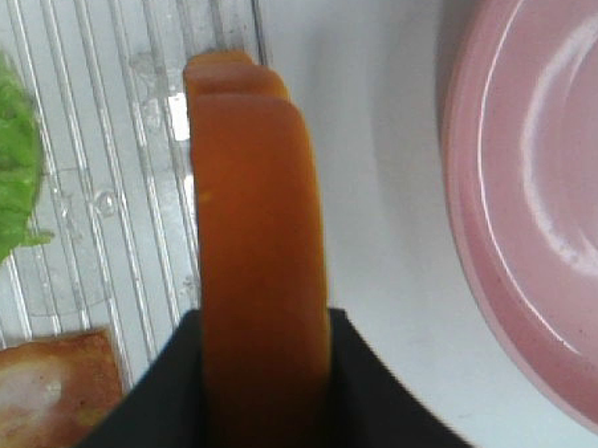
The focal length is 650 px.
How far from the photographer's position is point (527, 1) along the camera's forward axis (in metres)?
0.200

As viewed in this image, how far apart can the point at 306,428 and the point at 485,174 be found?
0.142 m

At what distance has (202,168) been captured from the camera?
91 millimetres

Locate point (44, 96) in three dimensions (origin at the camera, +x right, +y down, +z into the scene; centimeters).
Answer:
(-8.6, -4.3, 21.6)

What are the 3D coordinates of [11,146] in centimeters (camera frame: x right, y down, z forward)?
(-9.7, -2.6, 21.5)

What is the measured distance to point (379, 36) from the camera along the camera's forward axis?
21.4 cm

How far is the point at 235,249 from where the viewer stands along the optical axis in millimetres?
90

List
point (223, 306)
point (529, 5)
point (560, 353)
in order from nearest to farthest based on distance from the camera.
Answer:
point (223, 306), point (529, 5), point (560, 353)

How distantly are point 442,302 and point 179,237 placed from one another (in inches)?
3.77

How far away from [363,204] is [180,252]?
0.067 meters

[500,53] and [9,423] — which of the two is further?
[9,423]

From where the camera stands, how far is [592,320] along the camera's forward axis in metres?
0.233

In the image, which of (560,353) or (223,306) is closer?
(223,306)

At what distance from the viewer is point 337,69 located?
216mm

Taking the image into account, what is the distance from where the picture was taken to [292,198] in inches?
3.65

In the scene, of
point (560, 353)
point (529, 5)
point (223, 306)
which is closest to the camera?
point (223, 306)

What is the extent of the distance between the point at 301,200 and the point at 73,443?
19.2 cm

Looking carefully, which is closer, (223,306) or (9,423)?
(223,306)

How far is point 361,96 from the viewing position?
0.718ft

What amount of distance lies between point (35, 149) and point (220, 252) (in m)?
0.155

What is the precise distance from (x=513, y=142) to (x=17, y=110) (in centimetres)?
16.4

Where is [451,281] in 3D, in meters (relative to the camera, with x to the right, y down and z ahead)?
(0.053, 0.020, 0.236)

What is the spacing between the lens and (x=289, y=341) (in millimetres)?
91
